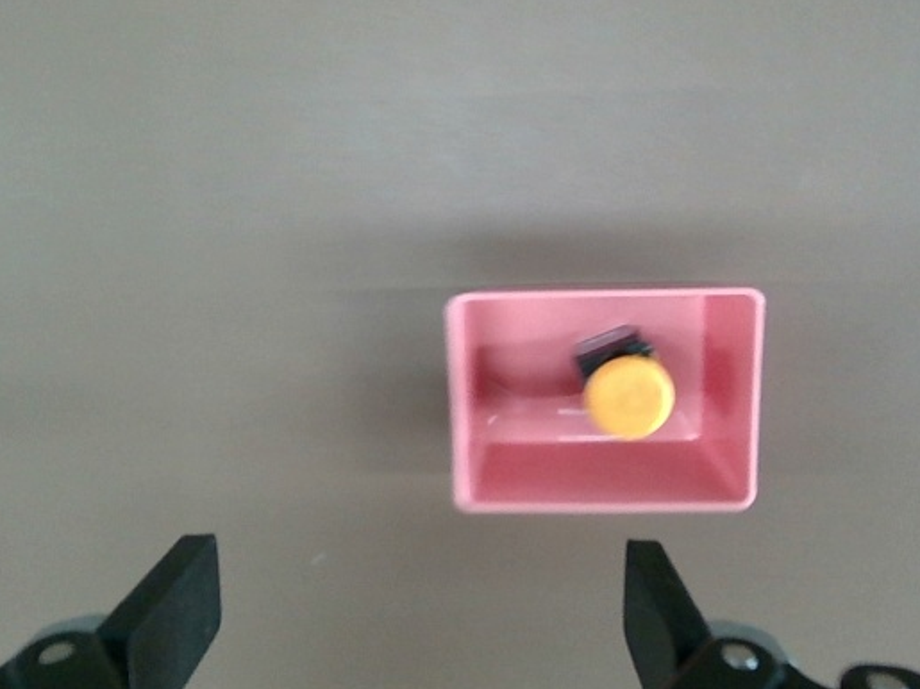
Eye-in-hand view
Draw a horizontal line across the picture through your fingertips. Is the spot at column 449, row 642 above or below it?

below

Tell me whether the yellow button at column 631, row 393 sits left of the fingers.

no

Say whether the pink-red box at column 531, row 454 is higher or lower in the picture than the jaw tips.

higher

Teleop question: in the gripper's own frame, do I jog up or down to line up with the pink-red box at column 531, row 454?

down

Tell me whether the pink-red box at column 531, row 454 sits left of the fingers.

no

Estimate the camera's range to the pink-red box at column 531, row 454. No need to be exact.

around 39 cm

